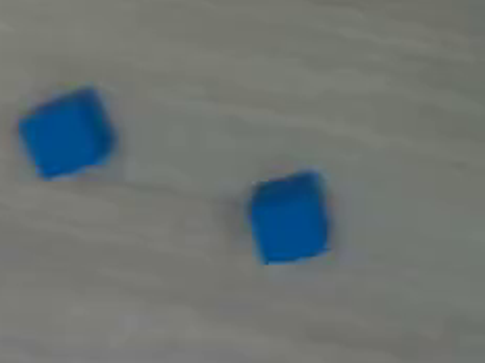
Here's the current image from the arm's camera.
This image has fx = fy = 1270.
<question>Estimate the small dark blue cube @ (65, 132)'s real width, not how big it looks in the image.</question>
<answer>approx. 33 mm</answer>
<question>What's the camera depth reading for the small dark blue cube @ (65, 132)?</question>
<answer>approx. 487 mm</answer>
